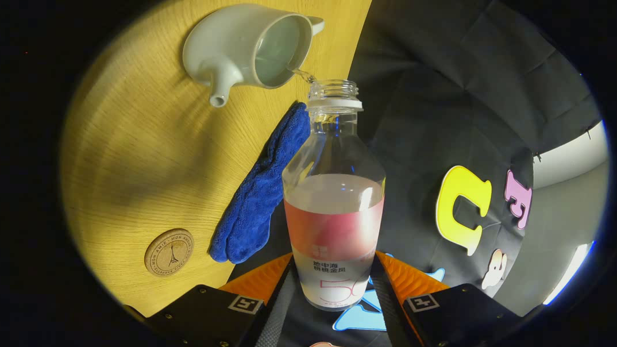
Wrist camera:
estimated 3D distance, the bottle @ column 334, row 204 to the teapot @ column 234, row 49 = 10.3 cm.
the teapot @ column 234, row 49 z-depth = 6.9 cm.
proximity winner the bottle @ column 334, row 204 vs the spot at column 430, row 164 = The bottle @ column 334, row 204.
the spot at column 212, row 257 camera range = 25.7 cm.
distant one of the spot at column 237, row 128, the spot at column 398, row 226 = The spot at column 398, row 226.
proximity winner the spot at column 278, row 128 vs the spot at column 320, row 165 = The spot at column 320, row 165.
